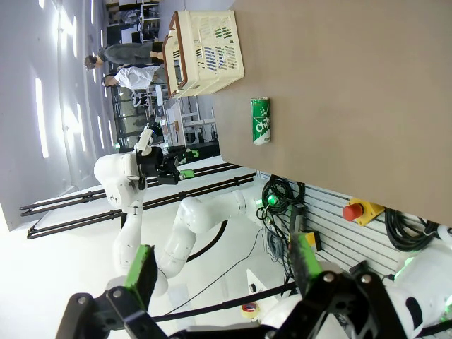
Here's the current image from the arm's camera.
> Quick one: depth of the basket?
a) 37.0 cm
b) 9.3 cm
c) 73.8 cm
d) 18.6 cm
c)
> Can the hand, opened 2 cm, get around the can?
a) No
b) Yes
a)
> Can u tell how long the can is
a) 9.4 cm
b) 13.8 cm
b)
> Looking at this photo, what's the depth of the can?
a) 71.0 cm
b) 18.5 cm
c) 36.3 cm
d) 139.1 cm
a)
